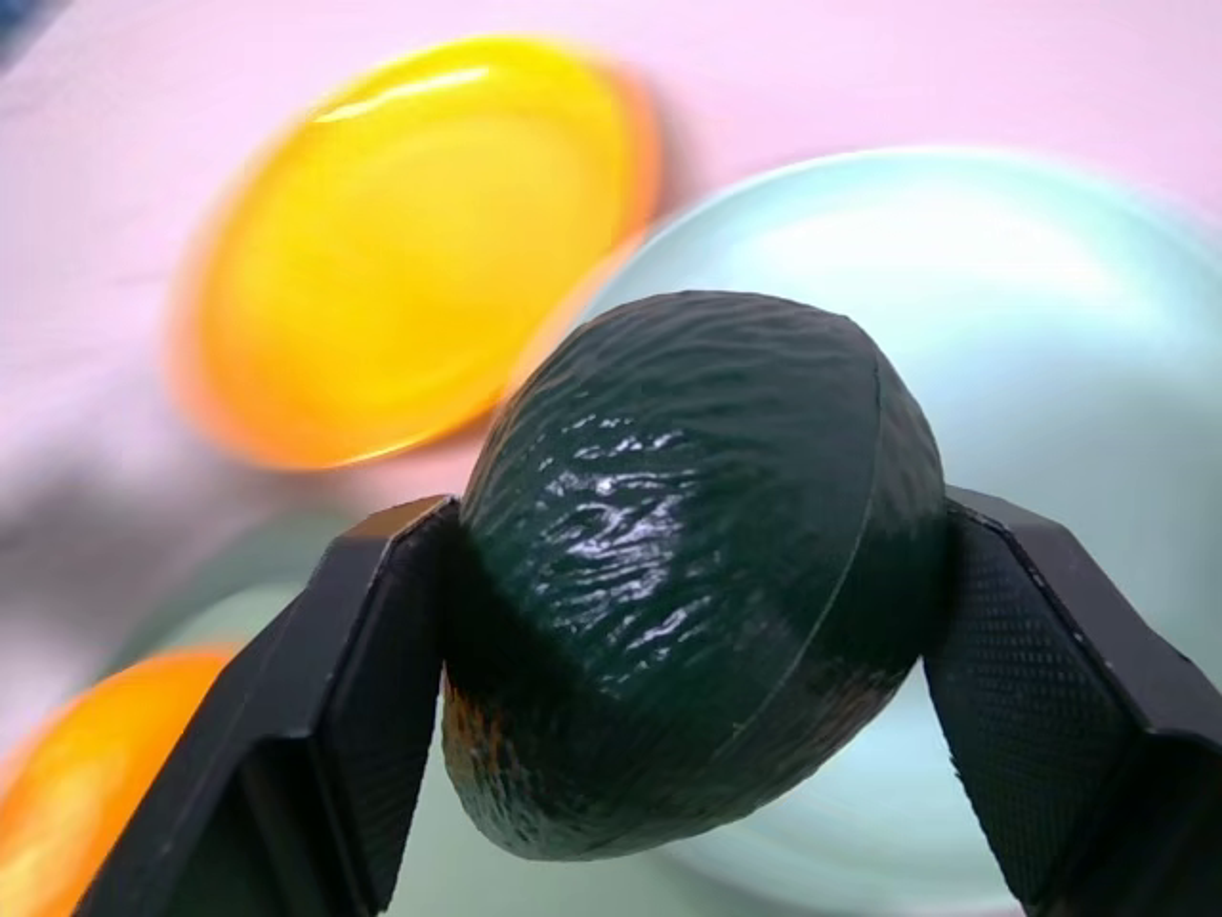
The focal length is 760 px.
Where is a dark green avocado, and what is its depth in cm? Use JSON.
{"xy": [697, 574], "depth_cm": 7.1}
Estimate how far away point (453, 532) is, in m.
0.092
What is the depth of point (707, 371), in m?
0.082
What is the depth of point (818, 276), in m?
0.220
